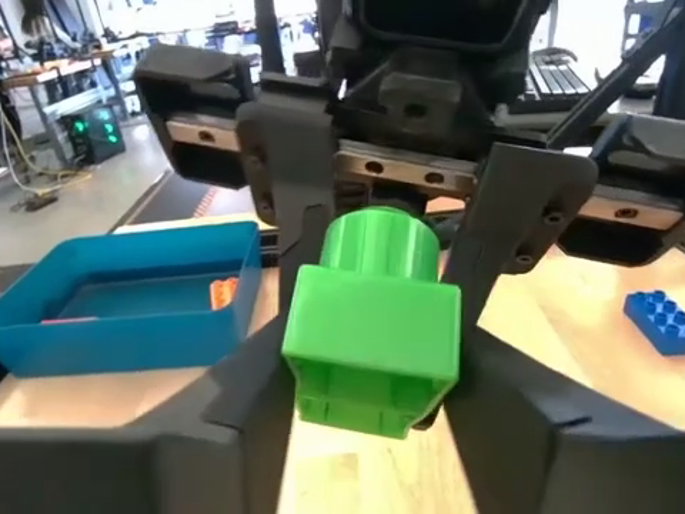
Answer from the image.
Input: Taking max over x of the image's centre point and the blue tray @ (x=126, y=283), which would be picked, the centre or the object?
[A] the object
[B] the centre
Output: B
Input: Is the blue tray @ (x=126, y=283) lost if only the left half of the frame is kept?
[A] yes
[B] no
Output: B
